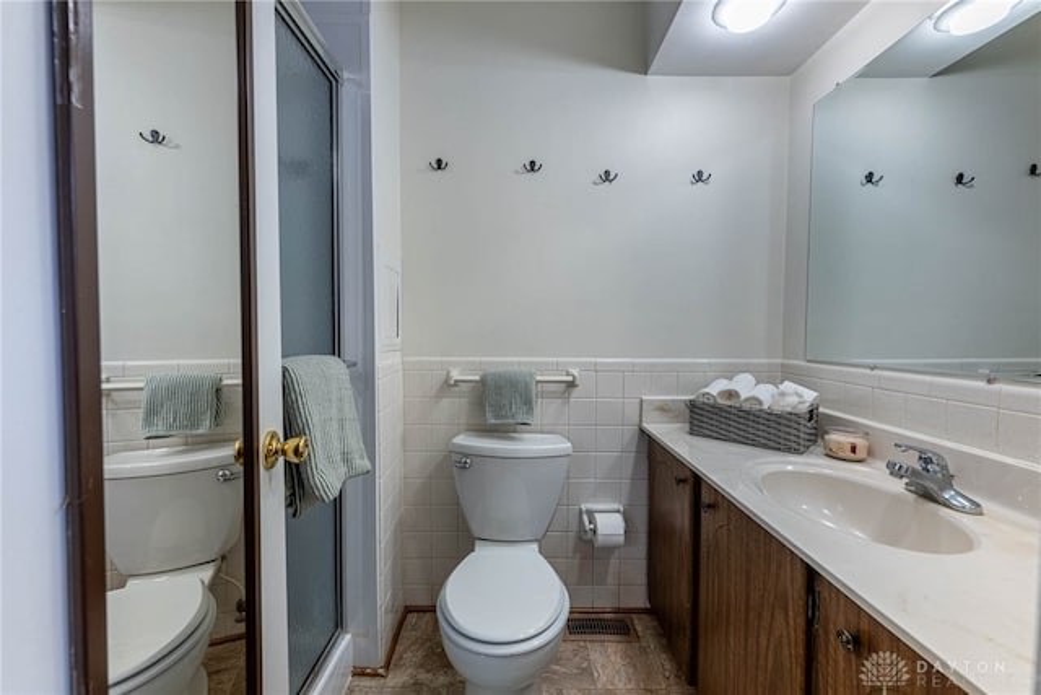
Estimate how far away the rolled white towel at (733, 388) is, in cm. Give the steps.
Edge pixels: (721, 402), (751, 374)
True span ~ 14.6 cm
Apparent span = sqrt((751 - 721)**2 + (402 - 374)**2) = 41 px
Focal length ~ 450 px
Depth = focal length * true span / apparent span = 450 * 14.6 / 41 = 160.2 cm
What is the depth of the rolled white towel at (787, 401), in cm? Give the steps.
Edge pixels: (771, 402), (810, 403)
True span ~ 12.7 cm
Apparent span = sqrt((810 - 771)**2 + (403 - 402)**2) = 39 px
Depth = focal length * true span / apparent span = 450 * 12.7 / 39 = 146.5 cm
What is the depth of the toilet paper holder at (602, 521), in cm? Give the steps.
Edge pixels: (579, 524), (625, 524)
True span ~ 18.3 cm
Apparent span = 625 - 579 = 46 px
Depth = focal length * true span / apparent span = 450 * 18.3 / 46 = 179.0 cm
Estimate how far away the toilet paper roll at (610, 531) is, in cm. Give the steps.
Edge pixels: (608, 511), (608, 547)
True span ~ 13.6 cm
Apparent span = 547 - 511 = 36 px
Depth = focal length * true span / apparent span = 450 * 13.6 / 36 = 170.0 cm
